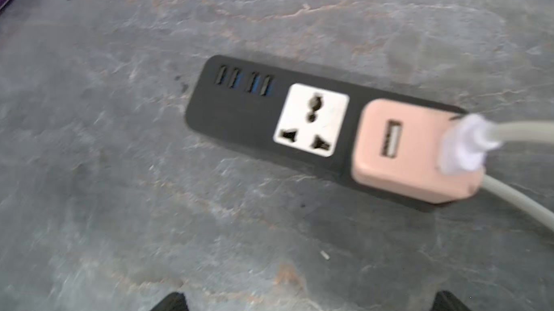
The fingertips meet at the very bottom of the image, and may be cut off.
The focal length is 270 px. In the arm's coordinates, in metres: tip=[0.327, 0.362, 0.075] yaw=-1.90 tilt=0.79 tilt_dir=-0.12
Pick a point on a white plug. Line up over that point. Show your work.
White plug: at (467, 142)
Spot straight below the gripper: (335, 280)
Gap right in the image ≈ 0.047 m
Gap up in the image ≈ 0.042 m
Image right, in the arm's axes = (cos(yaw), sin(yaw)) = (cos(-1.90), sin(-1.90)) = (-0.323, -0.946)
Image up, in the arm's axes = (-sin(yaw), cos(yaw)) = (0.946, -0.323)
Move = gap right × image right + gap up × image up = 0.047 × (-0.323, -0.946) + 0.042 × (0.946, -0.323) = (0.025, -0.058) m
Goal = tip + move = (0.327, 0.362) + (0.025, -0.058) = (0.352, 0.304) m
Distance to move = √(0.025² + (-0.058)²) = 0.063 m
Lined up before moving (within 0.02 m)? 0.063 ≥ 0.02, so no
